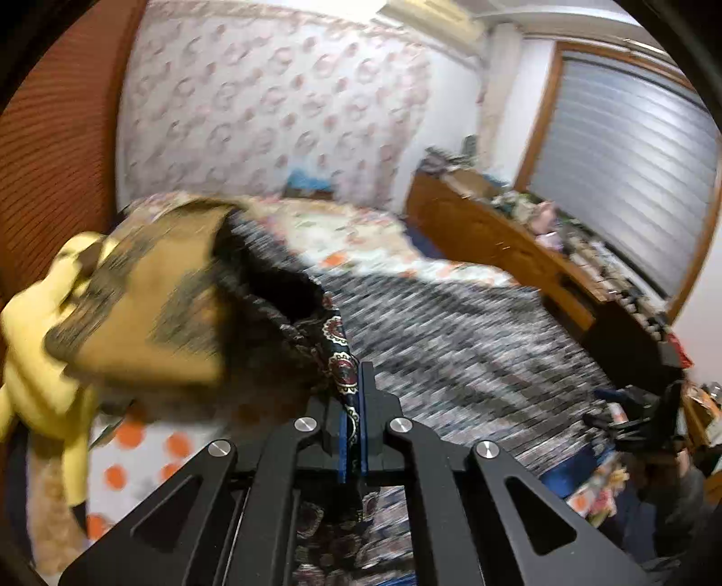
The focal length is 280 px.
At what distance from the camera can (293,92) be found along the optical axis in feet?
4.939

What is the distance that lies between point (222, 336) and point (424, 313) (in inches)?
9.60

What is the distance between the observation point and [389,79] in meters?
1.595

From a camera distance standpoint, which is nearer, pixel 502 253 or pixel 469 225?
pixel 502 253

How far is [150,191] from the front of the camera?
1.526 metres

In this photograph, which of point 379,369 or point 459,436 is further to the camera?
point 379,369

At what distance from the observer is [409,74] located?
1596mm

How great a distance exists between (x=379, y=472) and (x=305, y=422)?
0.026 meters

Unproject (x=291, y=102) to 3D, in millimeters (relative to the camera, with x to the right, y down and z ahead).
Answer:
(-433, -1391, 1550)

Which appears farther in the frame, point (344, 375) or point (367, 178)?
point (367, 178)

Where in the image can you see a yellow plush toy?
[40,360]

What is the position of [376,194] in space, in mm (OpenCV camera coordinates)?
(185, -887, 2173)

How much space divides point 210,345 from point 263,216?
1.047 meters

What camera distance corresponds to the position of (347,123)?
69.37 inches

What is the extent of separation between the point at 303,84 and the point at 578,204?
6.708 ft

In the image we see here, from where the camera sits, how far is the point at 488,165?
189.0 centimetres

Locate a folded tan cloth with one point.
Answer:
[149,307]

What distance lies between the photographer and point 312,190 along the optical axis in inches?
71.55

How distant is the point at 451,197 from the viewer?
6.030 ft
